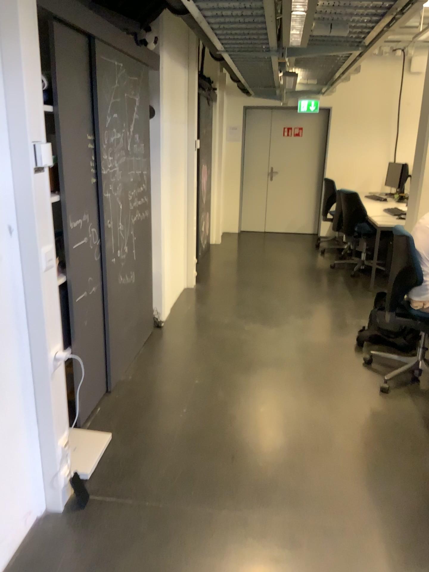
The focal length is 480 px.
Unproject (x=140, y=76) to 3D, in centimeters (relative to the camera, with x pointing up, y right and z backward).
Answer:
(136, -49, -319)

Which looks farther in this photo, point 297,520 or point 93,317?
point 93,317

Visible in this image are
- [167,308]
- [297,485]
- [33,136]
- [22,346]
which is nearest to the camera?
[33,136]

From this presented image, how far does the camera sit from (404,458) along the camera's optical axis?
2436 millimetres

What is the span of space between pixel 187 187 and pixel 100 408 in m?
2.78

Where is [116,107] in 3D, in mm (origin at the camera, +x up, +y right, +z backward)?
(1012, -572, -2801)

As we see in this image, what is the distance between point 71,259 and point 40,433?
32.9 inches

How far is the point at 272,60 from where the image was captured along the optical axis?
3.29 meters

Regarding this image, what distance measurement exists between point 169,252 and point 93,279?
1.71 meters

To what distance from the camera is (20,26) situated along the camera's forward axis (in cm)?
155

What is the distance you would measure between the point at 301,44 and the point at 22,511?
2.83 m

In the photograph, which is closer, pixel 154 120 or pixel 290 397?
pixel 290 397

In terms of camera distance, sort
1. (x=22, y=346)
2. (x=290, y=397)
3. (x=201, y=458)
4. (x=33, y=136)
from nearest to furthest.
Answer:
(x=33, y=136) → (x=22, y=346) → (x=201, y=458) → (x=290, y=397)

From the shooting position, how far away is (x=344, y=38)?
2861mm

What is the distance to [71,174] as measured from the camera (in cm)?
235

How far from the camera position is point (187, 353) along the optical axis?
3545mm

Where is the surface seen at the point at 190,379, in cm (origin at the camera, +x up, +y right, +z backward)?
(-66, -16, -316)

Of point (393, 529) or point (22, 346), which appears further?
point (393, 529)

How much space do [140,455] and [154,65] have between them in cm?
264

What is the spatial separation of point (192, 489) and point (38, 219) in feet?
4.50

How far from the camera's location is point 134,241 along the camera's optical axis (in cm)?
331

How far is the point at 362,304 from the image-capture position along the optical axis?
475 cm

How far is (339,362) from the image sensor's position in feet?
11.4
